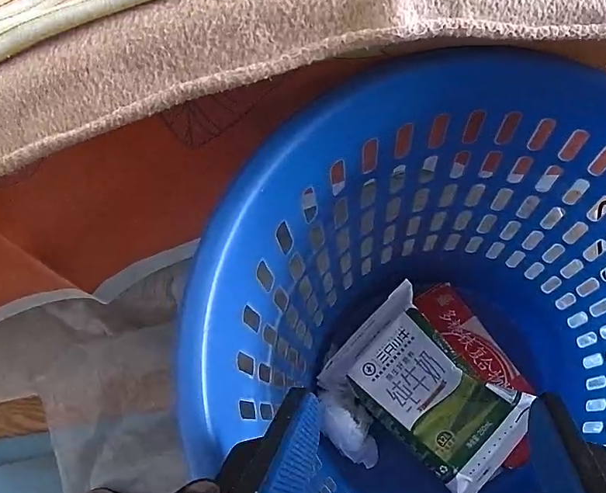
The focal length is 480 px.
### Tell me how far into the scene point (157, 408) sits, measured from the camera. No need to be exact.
approximately 378 millimetres

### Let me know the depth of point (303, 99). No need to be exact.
approximately 171 millimetres

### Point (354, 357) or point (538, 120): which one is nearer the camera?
point (538, 120)

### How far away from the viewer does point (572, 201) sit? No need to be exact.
approximately 239 millimetres

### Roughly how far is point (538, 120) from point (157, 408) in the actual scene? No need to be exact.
approximately 354 millimetres

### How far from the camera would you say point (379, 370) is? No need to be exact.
approximately 332 millimetres

